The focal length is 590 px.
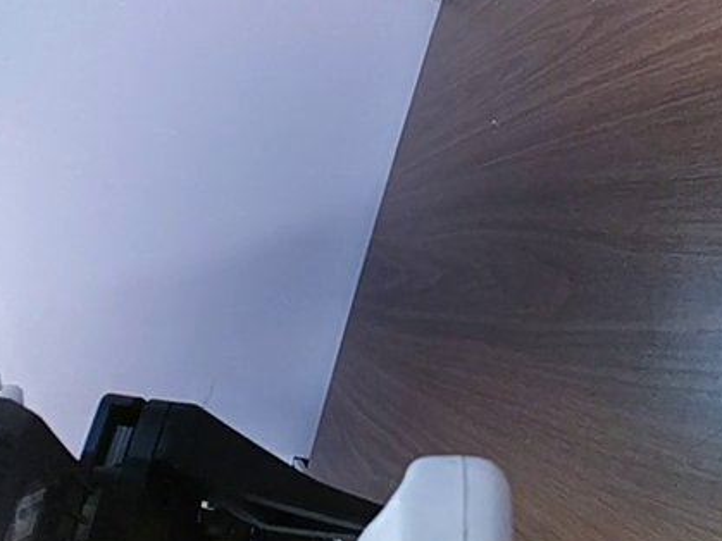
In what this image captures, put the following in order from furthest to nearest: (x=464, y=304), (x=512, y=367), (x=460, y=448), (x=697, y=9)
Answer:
(x=464, y=304) → (x=460, y=448) → (x=512, y=367) → (x=697, y=9)

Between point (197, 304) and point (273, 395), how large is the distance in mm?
156

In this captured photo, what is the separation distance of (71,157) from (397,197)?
0.427 m

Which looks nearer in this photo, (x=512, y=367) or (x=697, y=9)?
(x=697, y=9)

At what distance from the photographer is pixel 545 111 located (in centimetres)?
40.1

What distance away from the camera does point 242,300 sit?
2.467 ft

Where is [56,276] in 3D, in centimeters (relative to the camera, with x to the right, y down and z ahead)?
(-39.7, 0.9, 69.2)

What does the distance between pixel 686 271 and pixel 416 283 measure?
12.98 inches

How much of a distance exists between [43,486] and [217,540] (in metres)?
0.091

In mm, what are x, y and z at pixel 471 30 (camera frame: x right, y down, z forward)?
(120, -269, 609)

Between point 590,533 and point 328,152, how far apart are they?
622 mm

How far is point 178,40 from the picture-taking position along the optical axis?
723mm

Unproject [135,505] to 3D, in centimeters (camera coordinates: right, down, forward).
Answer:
(-6.0, 6.1, 13.8)

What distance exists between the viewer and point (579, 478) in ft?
0.859

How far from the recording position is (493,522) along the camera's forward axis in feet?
0.214

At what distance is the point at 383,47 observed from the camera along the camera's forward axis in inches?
31.21

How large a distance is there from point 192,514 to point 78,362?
626 millimetres

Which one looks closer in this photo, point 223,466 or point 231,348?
point 223,466

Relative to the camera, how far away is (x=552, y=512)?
27.2 centimetres

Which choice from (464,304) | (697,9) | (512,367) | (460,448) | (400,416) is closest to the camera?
(697,9)

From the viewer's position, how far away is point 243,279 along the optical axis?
752 mm

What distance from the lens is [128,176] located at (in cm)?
71.3

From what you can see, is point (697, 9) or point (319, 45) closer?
point (697, 9)
